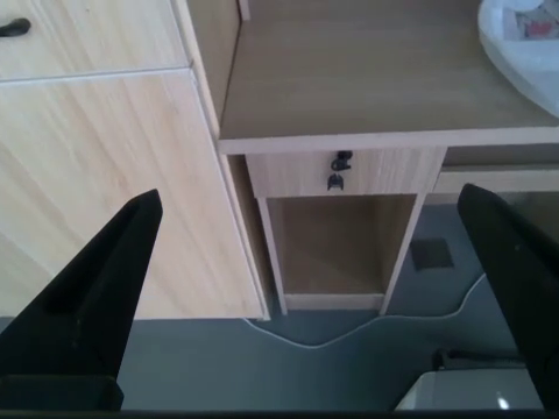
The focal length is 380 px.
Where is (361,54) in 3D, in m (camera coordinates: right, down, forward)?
(0.132, -0.249, 0.615)

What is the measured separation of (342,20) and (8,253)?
80.0cm

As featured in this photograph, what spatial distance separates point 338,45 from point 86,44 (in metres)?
0.392

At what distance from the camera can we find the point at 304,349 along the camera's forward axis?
1021 mm

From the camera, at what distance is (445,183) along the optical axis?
1.933 feet

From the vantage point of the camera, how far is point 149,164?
1.796 feet

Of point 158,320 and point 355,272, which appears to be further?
point 158,320

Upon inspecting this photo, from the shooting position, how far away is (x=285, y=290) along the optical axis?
38.67 inches

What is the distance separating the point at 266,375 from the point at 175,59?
2.725ft

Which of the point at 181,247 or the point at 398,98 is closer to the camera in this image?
the point at 398,98

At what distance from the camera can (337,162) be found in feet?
1.755

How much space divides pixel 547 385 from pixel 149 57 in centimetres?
44.1

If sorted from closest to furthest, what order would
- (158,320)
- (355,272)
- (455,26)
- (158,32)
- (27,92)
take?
(158,32) → (27,92) → (455,26) → (355,272) → (158,320)

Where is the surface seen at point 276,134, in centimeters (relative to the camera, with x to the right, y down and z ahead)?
(-0.3, -9.9, 50.9)

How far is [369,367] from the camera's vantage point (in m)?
0.982

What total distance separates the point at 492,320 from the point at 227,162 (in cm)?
89.9

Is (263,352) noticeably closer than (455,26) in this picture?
No

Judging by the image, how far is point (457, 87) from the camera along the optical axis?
0.544m

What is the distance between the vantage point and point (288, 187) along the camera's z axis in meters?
0.597

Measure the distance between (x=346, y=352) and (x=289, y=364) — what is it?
15.5 cm

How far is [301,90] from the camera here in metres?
0.566

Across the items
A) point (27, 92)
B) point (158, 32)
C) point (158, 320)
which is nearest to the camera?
point (158, 32)

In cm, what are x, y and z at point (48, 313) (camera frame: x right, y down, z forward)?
(-4.9, 2.2, 7.9)
